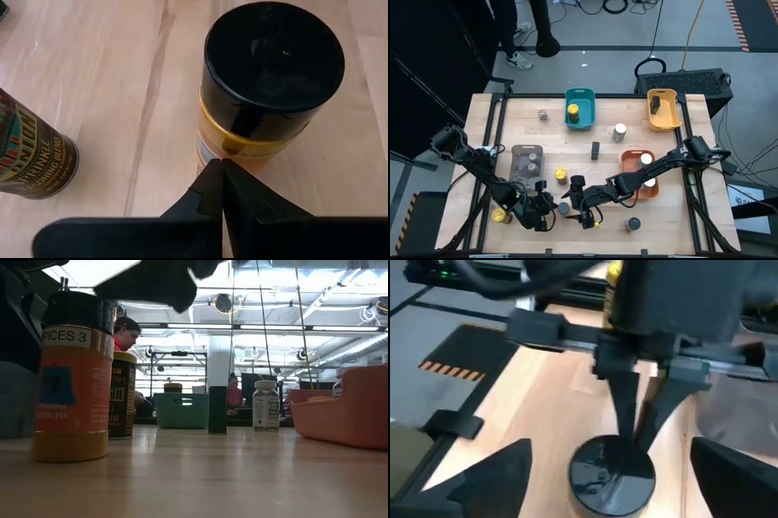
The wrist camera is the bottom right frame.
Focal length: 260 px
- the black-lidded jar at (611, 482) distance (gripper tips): 3cm.
